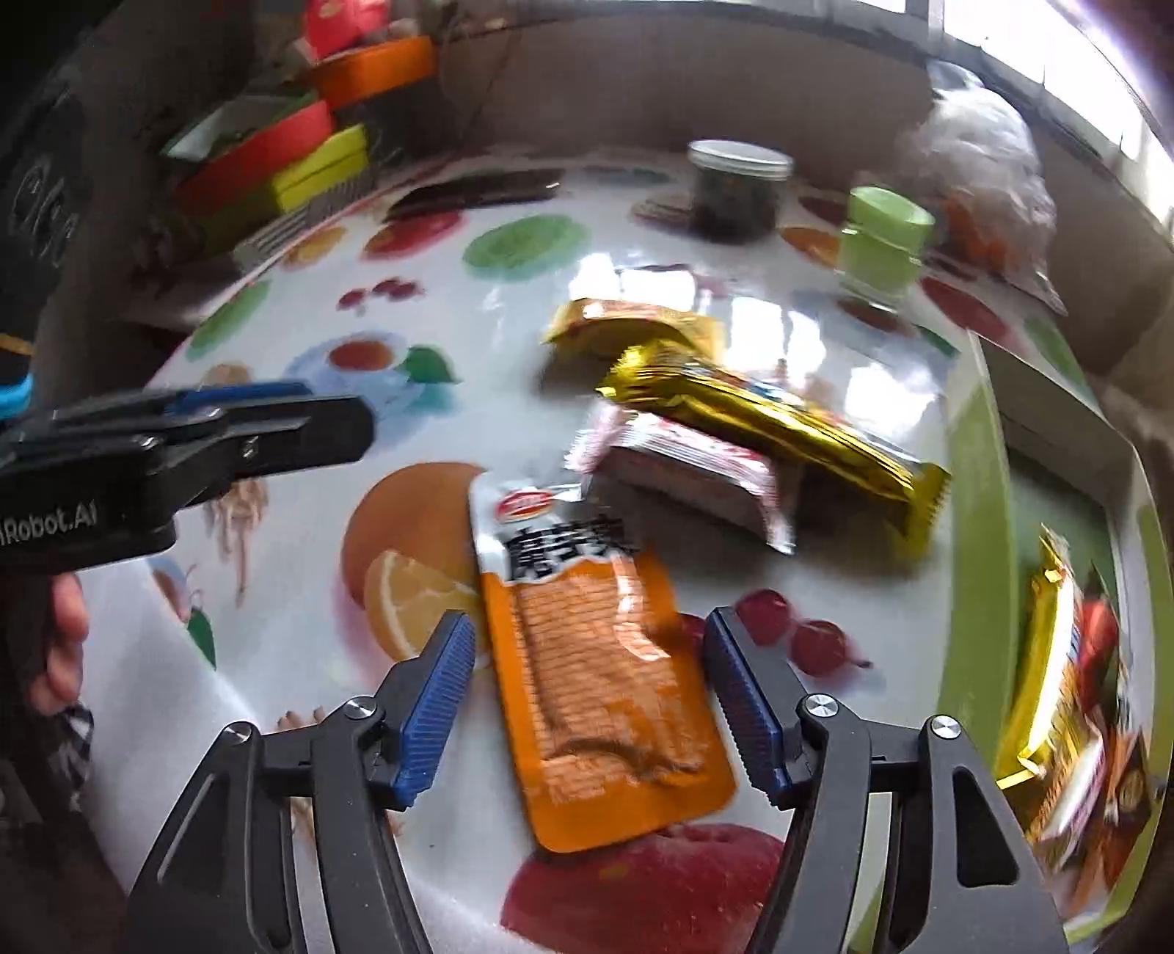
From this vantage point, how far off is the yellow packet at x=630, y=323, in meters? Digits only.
0.173

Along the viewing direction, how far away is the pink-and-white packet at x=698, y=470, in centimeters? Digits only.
13.0

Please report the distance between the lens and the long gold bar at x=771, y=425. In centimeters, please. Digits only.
13.4

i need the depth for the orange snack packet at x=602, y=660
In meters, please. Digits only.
0.113

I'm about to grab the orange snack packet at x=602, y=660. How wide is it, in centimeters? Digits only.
5.3

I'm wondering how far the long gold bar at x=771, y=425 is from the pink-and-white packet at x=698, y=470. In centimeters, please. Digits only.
3.0

